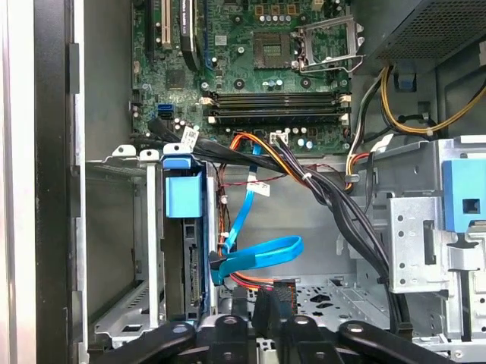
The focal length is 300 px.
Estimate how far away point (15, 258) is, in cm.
34.8
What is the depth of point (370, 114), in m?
0.345
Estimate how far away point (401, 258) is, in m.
0.190
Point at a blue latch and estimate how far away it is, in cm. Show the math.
Location: (463, 174)
Edges: (463, 158), (463, 232)
Size in pixels = 232 − 158 = 74 px
Physical size ≈ 4.5 cm
Distance from the camera = focal length × physical size ÷ size in pixels = 300 × 4.5 ÷ 74 = 18.2 cm
